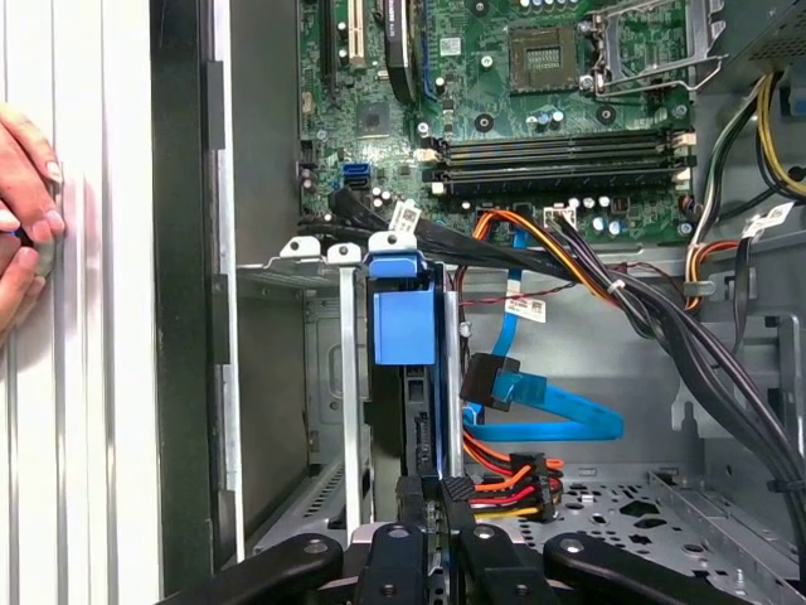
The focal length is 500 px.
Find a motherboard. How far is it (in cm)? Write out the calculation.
Pixel: (460, 107)
Opposite edges: (301, 122), (692, 122)
Apparent span = 692 − 301 = 391 px
Actual span ≈ 24.6 cm
Depth = focal length × actual span / apparent span = 500 × 24.6 / 391 = 31.5 cm
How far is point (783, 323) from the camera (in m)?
0.23
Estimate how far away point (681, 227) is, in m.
0.30
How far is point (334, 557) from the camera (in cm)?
10.5
